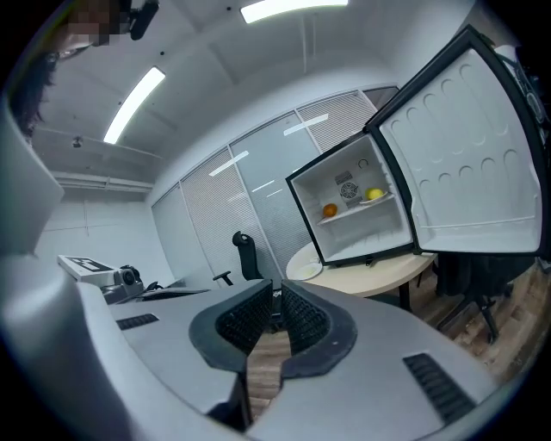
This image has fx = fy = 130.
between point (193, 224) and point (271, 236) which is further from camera point (193, 224)
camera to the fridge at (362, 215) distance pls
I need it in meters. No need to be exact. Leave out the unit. 0.6
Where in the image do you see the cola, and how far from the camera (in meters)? Not in this picture
